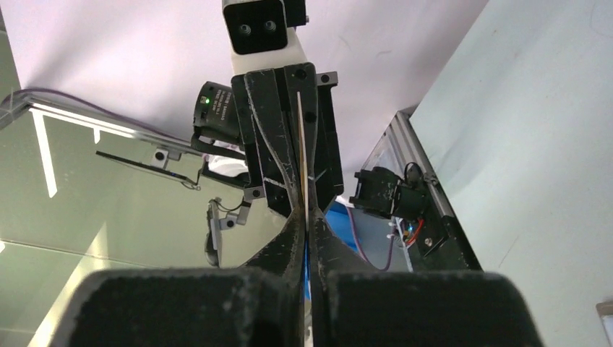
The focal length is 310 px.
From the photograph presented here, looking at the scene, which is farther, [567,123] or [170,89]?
[170,89]

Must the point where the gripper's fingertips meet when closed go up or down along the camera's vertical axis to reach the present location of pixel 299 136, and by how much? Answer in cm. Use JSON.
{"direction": "up", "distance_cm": 4.0}

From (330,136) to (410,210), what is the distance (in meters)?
0.399

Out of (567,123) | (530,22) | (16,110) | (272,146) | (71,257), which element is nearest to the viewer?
(272,146)

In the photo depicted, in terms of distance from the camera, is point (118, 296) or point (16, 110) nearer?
point (118, 296)

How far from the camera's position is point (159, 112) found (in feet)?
2.712

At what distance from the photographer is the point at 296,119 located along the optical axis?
0.207 m

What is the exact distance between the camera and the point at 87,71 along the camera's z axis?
750 mm

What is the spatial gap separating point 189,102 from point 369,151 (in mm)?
520

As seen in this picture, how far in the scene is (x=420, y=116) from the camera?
724 millimetres

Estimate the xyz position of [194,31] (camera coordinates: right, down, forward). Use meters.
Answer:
(-0.253, -0.319, 0.685)

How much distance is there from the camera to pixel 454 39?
70.2 cm

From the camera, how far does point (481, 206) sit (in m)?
0.481

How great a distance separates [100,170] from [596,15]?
130.0cm

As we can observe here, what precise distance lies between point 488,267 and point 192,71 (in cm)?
72.7

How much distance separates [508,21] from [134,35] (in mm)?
754

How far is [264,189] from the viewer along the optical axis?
24.3 centimetres

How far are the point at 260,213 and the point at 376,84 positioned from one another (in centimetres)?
56.2

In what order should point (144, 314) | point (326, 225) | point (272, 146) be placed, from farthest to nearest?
1. point (272, 146)
2. point (326, 225)
3. point (144, 314)

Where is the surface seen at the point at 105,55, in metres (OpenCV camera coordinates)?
(-0.478, -0.281, 0.723)

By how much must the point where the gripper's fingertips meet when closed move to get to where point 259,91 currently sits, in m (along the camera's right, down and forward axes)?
(-0.034, -0.075, 0.065)

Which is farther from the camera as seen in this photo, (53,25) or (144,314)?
(53,25)

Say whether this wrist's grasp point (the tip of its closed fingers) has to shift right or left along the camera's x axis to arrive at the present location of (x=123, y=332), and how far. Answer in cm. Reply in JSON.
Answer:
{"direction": "left", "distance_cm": 1.8}

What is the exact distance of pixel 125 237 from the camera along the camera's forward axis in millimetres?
1291

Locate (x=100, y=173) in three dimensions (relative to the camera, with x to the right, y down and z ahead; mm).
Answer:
(-736, -7, 1086)

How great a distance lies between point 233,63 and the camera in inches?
9.50

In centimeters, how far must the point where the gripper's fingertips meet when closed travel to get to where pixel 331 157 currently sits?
9.9
